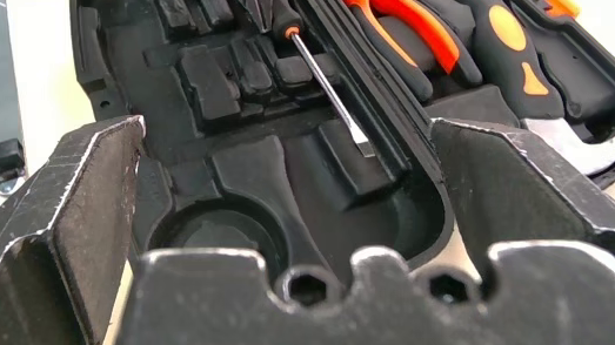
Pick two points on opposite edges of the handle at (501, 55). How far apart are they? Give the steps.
Physical size ≈ 3.5 cm
Opposite edges: (480, 66), (531, 40)
Size in pixels = √((531 - 480)² + (66 - 40)²) = 57 px
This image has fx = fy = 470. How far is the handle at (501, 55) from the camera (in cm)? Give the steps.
Distance from the camera = focal length × physical size / size in pixels = 470 × 3.5 / 57 = 28.9 cm
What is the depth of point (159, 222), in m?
0.20
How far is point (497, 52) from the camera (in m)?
0.27
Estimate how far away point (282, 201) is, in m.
0.21
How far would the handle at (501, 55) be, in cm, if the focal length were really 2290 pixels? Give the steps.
Distance from the camera = focal length × physical size / size in pixels = 2290 × 3.5 / 57 = 140.6 cm
